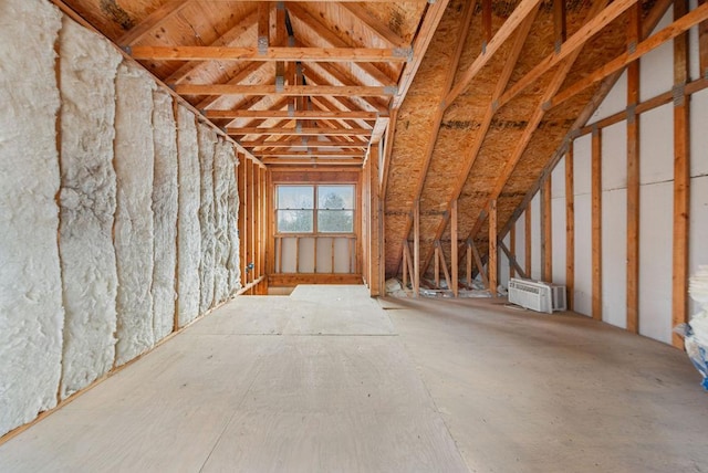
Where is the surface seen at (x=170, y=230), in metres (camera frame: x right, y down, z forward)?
(-1.84, -0.06, 2.77)

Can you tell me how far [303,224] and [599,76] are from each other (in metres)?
5.46

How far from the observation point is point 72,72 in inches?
70.6

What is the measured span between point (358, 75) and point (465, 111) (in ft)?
4.41

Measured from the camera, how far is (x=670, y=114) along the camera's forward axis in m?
2.48

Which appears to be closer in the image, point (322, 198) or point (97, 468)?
point (97, 468)

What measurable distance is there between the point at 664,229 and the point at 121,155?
4.77 metres

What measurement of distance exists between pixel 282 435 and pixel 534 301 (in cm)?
357

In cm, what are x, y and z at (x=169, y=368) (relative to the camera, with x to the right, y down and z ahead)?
(-143, 102, 213)

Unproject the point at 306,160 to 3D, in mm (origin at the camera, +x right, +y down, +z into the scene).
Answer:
(-1033, -1665, 6059)

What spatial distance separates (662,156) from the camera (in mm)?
2570

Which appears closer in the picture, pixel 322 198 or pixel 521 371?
pixel 521 371

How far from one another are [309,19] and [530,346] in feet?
12.5

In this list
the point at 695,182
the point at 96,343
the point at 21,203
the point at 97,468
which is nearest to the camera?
the point at 97,468

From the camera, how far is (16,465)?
50.1 inches

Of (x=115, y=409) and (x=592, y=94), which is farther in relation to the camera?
(x=592, y=94)

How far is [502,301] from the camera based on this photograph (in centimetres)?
422

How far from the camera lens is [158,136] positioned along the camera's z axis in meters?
2.60

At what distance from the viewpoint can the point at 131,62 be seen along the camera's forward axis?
2.26 meters

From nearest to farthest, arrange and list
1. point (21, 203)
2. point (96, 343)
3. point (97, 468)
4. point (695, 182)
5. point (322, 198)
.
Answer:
1. point (97, 468)
2. point (21, 203)
3. point (96, 343)
4. point (695, 182)
5. point (322, 198)

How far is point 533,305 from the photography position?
3.68m

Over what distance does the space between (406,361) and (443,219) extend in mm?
2895

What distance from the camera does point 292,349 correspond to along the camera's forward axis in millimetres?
2447
